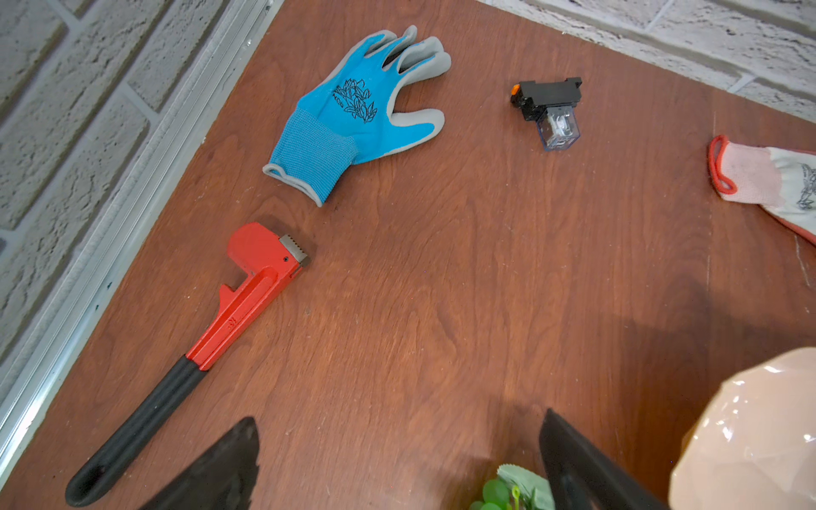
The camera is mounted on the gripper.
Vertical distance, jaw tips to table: 154 millimeters
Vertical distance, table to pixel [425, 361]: 0 millimeters
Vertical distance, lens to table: 259 millimeters
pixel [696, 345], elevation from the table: 0 millimeters
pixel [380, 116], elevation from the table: 20 millimeters
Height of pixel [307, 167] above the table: 20 millimeters
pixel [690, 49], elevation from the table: 21 millimeters
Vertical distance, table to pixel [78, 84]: 41 millimeters
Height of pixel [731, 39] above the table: 41 millimeters
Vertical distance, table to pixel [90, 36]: 53 millimeters
